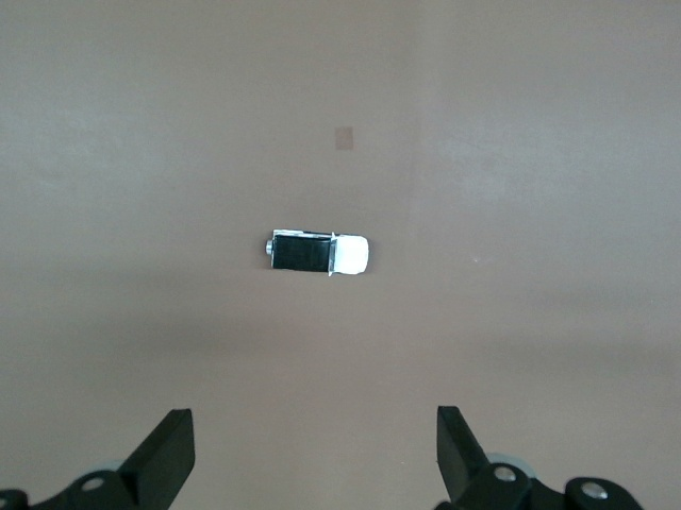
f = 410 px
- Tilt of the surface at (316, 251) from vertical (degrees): 85
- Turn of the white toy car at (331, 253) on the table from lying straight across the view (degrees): 4
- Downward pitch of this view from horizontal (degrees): 83
